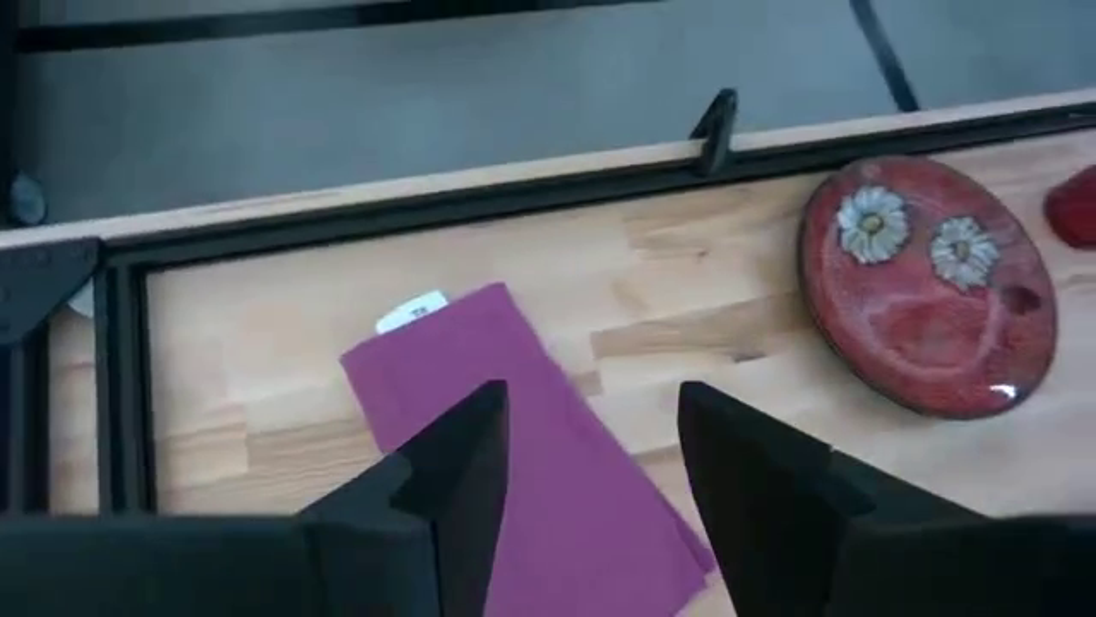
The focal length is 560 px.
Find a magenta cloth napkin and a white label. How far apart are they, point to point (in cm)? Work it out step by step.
Magenta cloth napkin: pixel (603, 556), depth ≈ 35.2 cm
White label: pixel (428, 302), depth ≈ 38.6 cm
Gap in the image plane ≈ 20.1 cm
Depth gap = 38.6 − 35.2 = 3.4 cm
Straight-line distance = √(gap in the image plane² + depth gap²) = √(20.1² + 3.4²) = 20.4 cm
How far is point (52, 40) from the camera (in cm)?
126.9
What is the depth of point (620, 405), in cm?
38.3
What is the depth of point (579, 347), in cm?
39.2
